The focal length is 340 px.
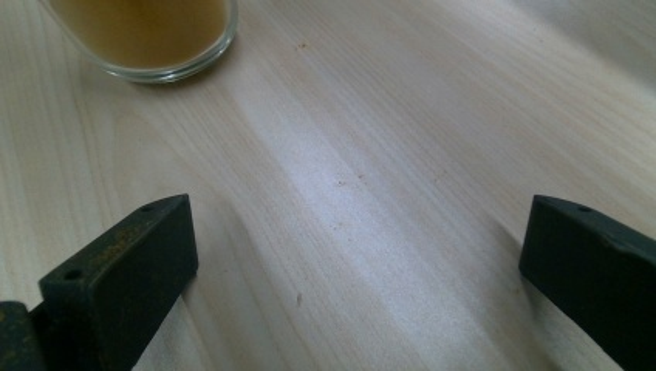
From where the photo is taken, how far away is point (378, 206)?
5.02 inches

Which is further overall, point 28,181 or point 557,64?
point 557,64

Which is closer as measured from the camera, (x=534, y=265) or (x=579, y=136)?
(x=534, y=265)

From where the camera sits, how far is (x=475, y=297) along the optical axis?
113 mm

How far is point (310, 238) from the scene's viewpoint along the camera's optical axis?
0.122 meters

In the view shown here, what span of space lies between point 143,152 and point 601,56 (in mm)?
218

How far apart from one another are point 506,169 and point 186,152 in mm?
131

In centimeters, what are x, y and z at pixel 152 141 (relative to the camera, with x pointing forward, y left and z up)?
(14.1, 7.4, 1.8)

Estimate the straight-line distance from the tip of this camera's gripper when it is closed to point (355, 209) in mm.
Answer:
15

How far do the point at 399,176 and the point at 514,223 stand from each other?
0.045 m

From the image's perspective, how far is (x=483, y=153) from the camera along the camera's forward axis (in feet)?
0.453

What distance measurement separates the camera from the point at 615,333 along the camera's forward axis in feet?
0.214

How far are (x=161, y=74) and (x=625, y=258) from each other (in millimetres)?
161

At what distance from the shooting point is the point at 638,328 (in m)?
0.063

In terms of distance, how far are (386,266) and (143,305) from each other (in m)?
0.076

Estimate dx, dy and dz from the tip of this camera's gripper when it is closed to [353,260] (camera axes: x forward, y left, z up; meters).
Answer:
(0.006, 0.000, -0.020)

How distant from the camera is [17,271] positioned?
117 millimetres

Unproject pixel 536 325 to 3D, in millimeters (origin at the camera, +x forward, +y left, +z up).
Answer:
(109, -68, -46)

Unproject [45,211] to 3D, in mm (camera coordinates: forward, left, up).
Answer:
(127, 107, -10)

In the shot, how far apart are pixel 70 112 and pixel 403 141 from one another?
14.7 centimetres

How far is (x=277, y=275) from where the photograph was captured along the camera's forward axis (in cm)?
11.6

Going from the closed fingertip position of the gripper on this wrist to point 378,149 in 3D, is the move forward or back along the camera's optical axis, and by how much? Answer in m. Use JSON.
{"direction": "forward", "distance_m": 0.027}

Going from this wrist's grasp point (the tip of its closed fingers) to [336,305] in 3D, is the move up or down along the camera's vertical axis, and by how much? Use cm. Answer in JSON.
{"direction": "down", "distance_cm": 3.3}

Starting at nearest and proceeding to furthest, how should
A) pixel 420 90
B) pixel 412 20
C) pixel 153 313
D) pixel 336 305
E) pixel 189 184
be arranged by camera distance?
pixel 153 313, pixel 336 305, pixel 189 184, pixel 420 90, pixel 412 20

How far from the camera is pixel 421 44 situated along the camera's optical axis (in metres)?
0.167

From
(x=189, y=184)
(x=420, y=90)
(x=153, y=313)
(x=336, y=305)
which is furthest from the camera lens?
(x=420, y=90)

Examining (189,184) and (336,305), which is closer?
(336,305)
